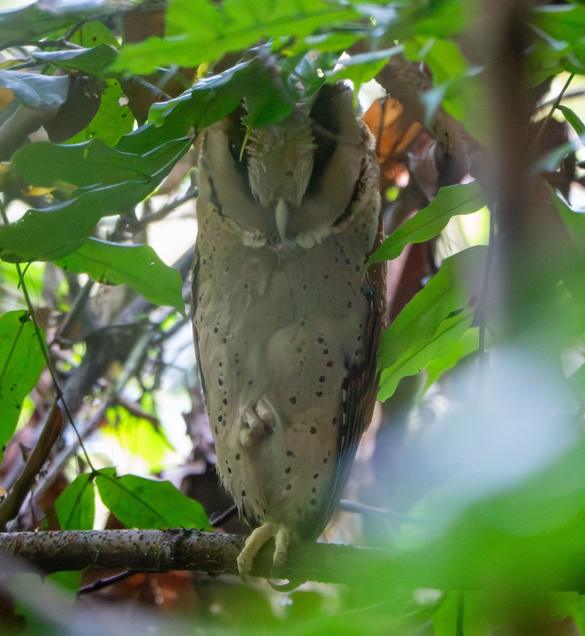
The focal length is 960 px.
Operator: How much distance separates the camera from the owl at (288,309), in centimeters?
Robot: 52.9 cm.
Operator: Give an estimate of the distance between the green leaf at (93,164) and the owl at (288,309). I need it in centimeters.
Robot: 16.1 cm.
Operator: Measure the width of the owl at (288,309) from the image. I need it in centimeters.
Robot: 10.4 cm.
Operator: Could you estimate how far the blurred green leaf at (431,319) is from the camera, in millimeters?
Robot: 429 mm.
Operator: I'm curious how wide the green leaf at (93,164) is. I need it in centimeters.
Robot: 3.2 cm.
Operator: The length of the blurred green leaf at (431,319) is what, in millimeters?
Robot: 84 mm.
